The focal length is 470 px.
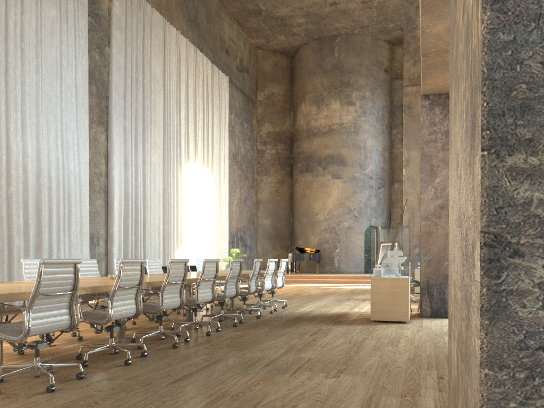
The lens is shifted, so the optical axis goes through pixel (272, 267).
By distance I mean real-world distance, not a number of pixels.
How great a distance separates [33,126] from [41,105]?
49cm

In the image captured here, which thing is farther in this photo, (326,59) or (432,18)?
(326,59)

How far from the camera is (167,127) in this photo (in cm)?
1500

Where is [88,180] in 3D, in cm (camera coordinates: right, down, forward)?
(-454, -213, 1155)

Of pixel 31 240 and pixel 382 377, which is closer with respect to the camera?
pixel 382 377

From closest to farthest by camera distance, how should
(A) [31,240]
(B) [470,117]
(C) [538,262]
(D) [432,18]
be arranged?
(C) [538,262], (B) [470,117], (D) [432,18], (A) [31,240]

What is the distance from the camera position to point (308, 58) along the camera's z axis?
22703 mm

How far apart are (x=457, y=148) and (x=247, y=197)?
21.2 meters

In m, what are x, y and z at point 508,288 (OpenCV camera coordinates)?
(0.39, 0.04, 0.77)

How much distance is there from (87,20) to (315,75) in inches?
519

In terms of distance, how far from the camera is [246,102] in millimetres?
22123

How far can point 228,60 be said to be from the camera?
2008 cm

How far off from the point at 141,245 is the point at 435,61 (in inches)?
378

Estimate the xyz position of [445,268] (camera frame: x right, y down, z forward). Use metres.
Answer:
(2.98, 0.02, 8.02)

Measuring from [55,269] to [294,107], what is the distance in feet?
72.5

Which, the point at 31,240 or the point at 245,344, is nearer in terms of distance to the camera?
the point at 245,344

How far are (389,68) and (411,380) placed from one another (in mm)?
22176

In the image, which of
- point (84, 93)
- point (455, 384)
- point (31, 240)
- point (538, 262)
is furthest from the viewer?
point (84, 93)

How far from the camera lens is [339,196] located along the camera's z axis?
867 inches

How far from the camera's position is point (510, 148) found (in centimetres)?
76

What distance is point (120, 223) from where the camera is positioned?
12.7 metres

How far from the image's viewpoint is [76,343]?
18.5 feet

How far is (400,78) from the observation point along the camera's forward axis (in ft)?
75.3
